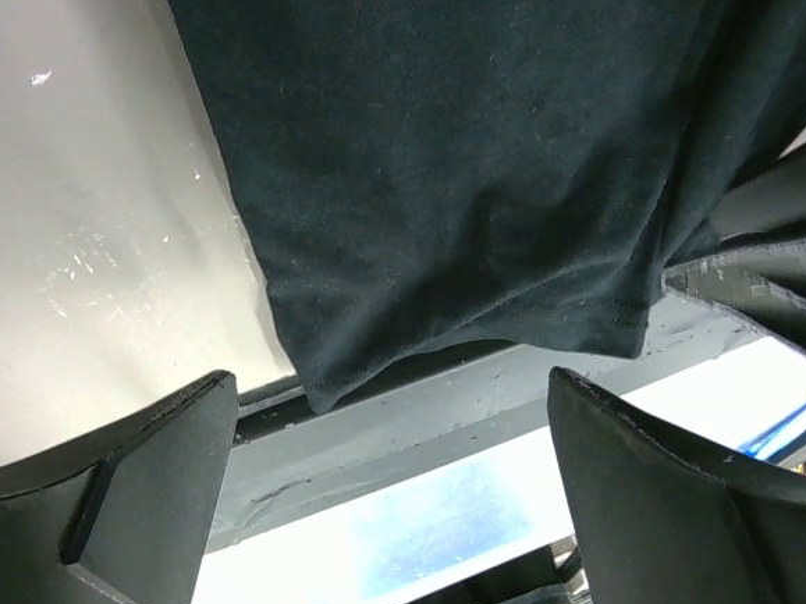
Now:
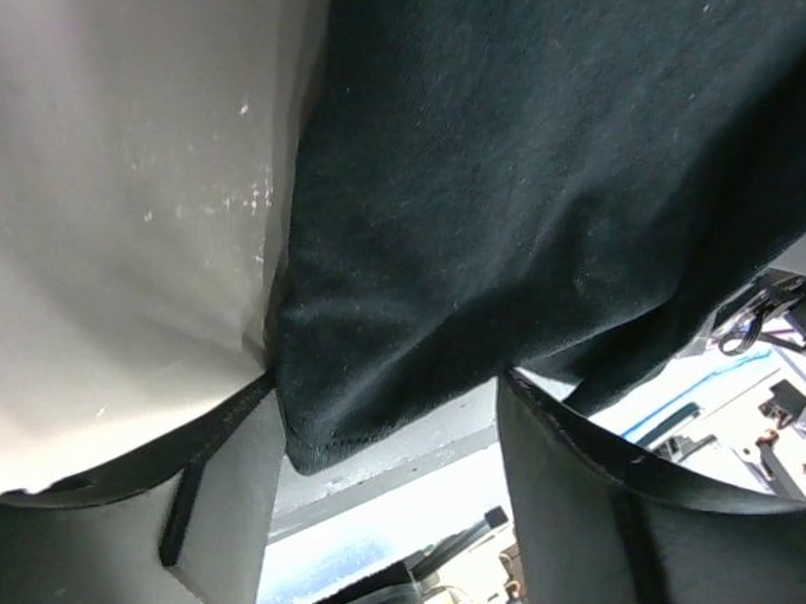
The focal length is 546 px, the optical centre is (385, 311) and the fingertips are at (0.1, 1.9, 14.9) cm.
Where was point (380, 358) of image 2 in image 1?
[338, 320]
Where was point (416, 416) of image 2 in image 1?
[389, 366]
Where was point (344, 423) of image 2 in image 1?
[330, 369]
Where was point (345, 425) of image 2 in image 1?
[331, 370]
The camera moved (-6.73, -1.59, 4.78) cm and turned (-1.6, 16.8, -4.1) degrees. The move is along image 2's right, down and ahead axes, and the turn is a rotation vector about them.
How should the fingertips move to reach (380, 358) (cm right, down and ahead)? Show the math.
Same point in image 1: (338, 320)
Lens distortion: small
Corrected for the turn = (338, 320) rotated by (1.6, -16.8, 4.1) degrees = (168, 295)
Parallax in x = 168 − 380 = -212 px
Pixels from centre = 168 − 385 = -217 px
Depth = (focal length × move right − pixels from centre × move ahead) ÷ parallax = (546 × (-6.73) − (-217) × 4.78) ÷ (-212) = (-3674.58 − (-1037.26)) ÷ (-212) = -2637.32 ÷ (-212) = 12.4 cm
Right of the camera = (x − centre x) × depth ÷ focal length = (380 − 385) × 12.4 ÷ 546 = -0.1 cm
Down from the camera = (y − centre y) × depth ÷ focal length = (358 − 311) × 12.4 ÷ 546 = 1.1 cm
Offset = (right, down, depth) − fingertips = (-0.1, 1.1, 12.4) − (0.1, 1.9, 14.9) = (-0.2, -0.8, -2.5) cm
Between the fingers? no
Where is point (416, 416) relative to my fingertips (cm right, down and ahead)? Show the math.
Same point in image 1: (389, 366)
Lens distortion: small
Corrected for the turn = (389, 366) rotated by (1.6, -16.8, 4.1) degrees = (221, 347)
Parallax in x = 221 − 416 = -195 px
Pixels from centre = 221 − 385 = -164 px
Depth = (focal length × move right − pixels from centre × move ahead) ÷ parallax = (546 × (-6.73) − (-164) × 4.78) ÷ (-195) = (-3674.58 − (-783.92)) ÷ (-195) = -2890.66 ÷ (-195) = 14.8 cm
Right of the camera = (x − centre x) × depth ÷ focal length = (416 − 385) × 14.8 ÷ 546 = 0.8 cm
Down from the camera = (y − centre y) × depth ÷ focal length = (416 − 311) × 14.8 ÷ 546 = 2.8 cm
Offset = (right, down, depth) − fingertips = (0.8, 2.8, 14.8) − (0.1, 1.9, 14.9) = (0.7, 0.9, -0.1) cm
Between the fingers? yes
